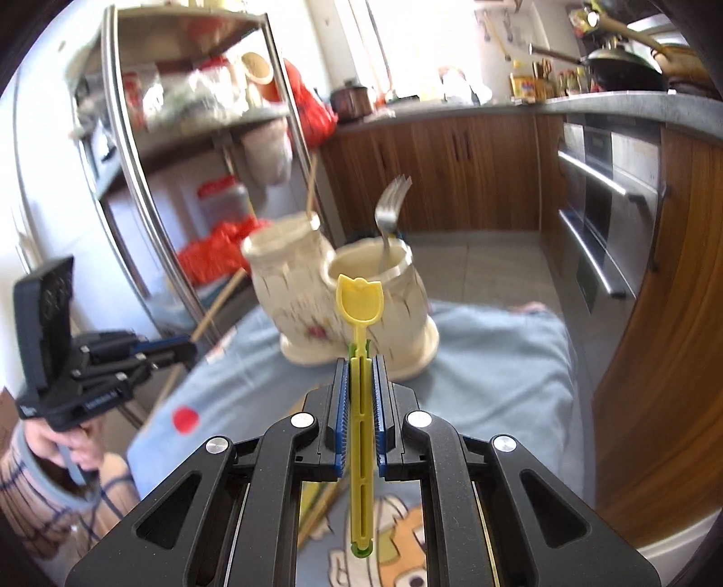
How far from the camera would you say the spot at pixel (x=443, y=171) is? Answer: Approximately 130.6 centimeters.
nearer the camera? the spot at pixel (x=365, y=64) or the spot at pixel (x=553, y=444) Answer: The spot at pixel (x=553, y=444).
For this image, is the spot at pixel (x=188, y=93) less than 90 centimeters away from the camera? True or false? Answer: True.
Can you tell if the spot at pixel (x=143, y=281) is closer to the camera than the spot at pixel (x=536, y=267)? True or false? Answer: True.
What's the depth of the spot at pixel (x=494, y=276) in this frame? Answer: Approximately 122.5 centimeters.
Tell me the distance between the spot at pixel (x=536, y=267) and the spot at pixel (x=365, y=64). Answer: Approximately 174.9 centimeters.
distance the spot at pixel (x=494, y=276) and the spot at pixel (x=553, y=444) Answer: Approximately 118.8 centimeters.
